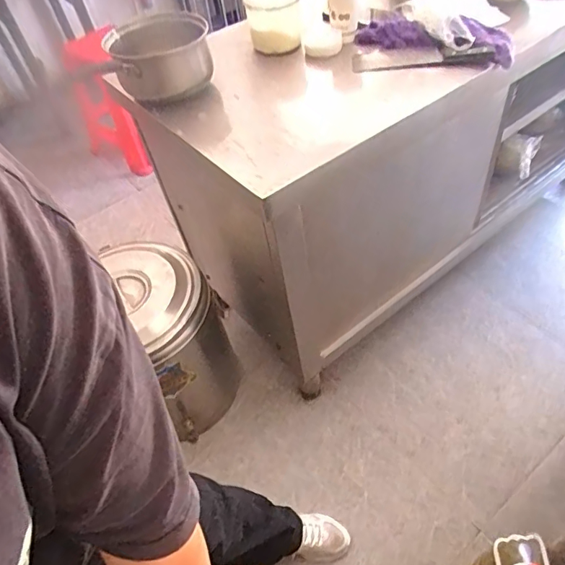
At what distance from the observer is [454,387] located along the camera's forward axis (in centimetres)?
130.8

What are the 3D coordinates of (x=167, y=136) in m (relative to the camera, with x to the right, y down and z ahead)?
(-0.244, -0.310, 1.048)

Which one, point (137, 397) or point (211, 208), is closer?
point (137, 397)

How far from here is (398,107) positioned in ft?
3.261

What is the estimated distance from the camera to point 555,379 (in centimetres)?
127.3

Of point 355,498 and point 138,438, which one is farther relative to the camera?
point 355,498

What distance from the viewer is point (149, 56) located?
88.5 cm

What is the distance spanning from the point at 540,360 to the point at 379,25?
99.9 centimetres

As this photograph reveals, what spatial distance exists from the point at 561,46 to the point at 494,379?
0.854 m

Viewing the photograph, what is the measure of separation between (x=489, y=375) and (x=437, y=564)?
1.742ft

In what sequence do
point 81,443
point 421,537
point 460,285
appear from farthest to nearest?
point 460,285 → point 421,537 → point 81,443

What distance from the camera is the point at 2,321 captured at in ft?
0.608

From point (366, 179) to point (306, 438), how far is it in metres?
0.719

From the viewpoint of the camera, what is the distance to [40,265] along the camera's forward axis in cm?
20.2

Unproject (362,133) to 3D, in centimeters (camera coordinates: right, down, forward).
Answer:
(20.2, -36.9, 118.2)

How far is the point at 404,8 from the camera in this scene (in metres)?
1.148

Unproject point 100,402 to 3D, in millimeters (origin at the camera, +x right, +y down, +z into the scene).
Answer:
(-90, 60, 242)

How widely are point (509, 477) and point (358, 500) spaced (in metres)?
0.379

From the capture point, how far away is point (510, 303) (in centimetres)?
147.9

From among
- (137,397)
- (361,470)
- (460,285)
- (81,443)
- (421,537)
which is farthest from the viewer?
(460,285)

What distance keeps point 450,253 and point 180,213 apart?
79.1 centimetres

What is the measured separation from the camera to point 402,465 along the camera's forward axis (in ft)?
3.894

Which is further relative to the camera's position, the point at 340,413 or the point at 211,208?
the point at 340,413
